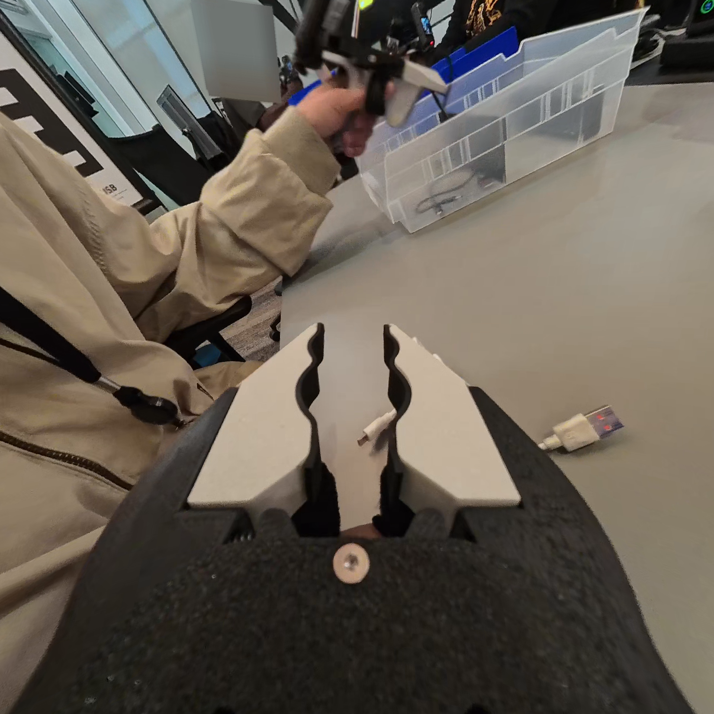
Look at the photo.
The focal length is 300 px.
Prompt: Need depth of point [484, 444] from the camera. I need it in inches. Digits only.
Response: 3.0

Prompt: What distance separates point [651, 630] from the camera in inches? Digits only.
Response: 4.4

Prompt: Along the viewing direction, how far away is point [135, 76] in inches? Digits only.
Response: 146.7

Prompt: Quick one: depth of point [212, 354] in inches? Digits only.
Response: 49.5

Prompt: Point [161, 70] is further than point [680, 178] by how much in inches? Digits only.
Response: 137.1

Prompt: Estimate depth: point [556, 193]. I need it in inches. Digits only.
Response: 13.0

